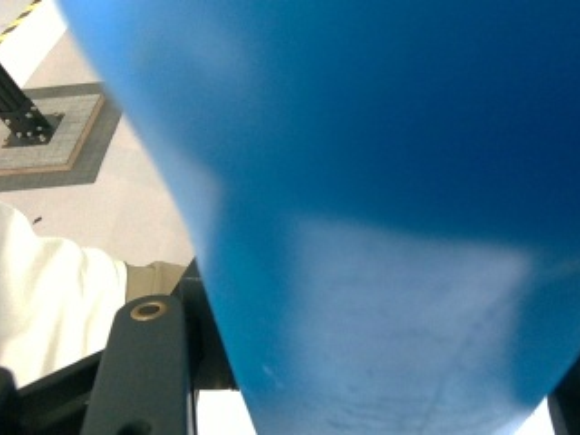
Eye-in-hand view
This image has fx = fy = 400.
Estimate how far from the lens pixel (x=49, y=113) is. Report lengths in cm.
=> Its depth is about 189.1 centimetres.
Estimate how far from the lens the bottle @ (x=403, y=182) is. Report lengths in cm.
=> Its depth is about 4.2 centimetres.
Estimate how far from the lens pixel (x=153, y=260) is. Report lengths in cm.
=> Its depth is about 128.3 centimetres.
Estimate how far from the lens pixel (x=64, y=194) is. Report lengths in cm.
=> Its depth is about 154.1 centimetres.
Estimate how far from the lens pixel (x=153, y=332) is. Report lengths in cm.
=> Its depth is about 7.2 centimetres.
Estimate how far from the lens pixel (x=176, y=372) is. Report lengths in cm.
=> Its depth is about 6.2 centimetres.
